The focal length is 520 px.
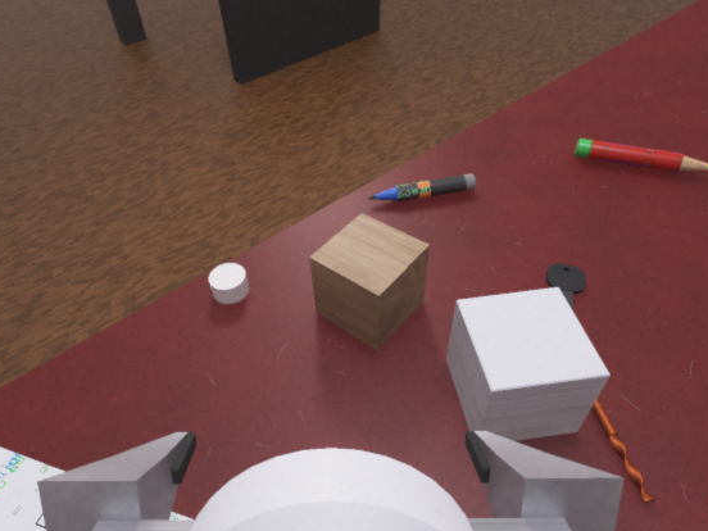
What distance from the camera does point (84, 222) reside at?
1731 mm

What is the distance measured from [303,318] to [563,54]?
263.6 cm

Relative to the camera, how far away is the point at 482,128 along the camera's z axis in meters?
0.50

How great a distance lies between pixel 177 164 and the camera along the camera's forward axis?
77.27 inches

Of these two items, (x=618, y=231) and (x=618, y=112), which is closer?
(x=618, y=231)

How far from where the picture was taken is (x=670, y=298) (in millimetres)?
347

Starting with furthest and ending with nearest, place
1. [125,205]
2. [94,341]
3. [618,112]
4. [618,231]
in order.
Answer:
[125,205] > [618,112] > [618,231] > [94,341]

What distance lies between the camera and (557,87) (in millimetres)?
556

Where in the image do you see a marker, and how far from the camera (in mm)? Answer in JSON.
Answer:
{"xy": [427, 189], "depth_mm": 421}

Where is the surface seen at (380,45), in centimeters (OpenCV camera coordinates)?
(13.4, -114.0, 268.3)

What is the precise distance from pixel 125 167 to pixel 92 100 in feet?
2.14

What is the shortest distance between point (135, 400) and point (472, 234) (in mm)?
261

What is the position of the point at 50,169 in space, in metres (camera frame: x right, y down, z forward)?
(-1.186, -0.373, 1.966)

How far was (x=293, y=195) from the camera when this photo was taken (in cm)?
180.3

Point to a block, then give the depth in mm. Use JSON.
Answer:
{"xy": [523, 364], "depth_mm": 247}

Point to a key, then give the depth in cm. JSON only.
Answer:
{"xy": [566, 280], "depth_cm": 35.7}

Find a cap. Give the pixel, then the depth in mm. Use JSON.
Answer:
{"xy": [228, 284], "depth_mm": 346}

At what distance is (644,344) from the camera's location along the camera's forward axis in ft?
1.05

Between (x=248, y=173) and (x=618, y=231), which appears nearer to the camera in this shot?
(x=618, y=231)

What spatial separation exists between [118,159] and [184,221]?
0.53 meters

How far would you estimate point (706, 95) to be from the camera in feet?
1.75
